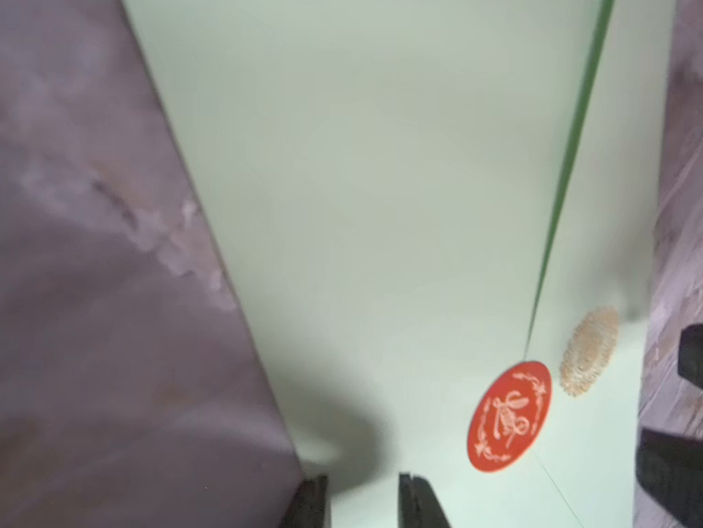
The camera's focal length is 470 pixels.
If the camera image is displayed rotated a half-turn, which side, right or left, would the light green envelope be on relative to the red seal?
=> right
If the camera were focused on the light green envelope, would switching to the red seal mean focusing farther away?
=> yes
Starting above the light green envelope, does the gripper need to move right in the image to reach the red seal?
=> yes
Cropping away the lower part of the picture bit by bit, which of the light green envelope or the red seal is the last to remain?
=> the light green envelope
